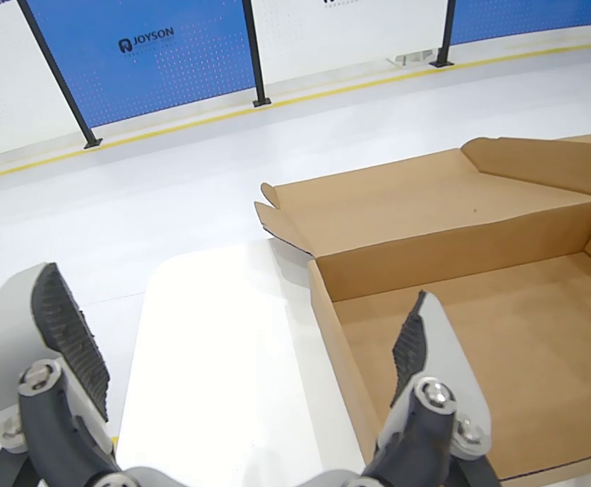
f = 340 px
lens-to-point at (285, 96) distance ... 9.8 ft
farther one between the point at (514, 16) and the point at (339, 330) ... the point at (514, 16)
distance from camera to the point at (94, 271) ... 5.1 ft
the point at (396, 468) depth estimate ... 0.2 ft
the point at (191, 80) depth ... 9.2 ft
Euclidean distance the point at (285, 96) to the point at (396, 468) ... 10.4 ft
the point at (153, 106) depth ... 9.3 ft
